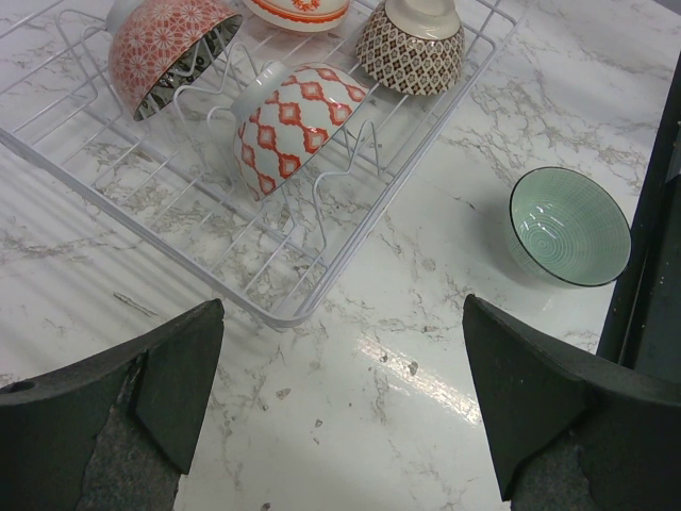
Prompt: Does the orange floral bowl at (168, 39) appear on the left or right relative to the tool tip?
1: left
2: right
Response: 1

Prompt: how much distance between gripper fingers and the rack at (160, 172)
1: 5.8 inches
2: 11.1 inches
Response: 2

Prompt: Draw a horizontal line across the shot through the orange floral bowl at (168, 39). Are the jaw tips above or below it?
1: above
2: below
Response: 2

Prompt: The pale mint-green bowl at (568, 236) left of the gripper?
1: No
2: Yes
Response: 1

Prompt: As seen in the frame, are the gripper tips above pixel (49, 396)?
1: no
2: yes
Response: 2

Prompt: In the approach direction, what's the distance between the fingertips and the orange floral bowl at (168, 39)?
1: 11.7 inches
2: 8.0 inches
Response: 2

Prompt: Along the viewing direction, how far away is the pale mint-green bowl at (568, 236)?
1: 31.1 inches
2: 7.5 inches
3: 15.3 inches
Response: 3

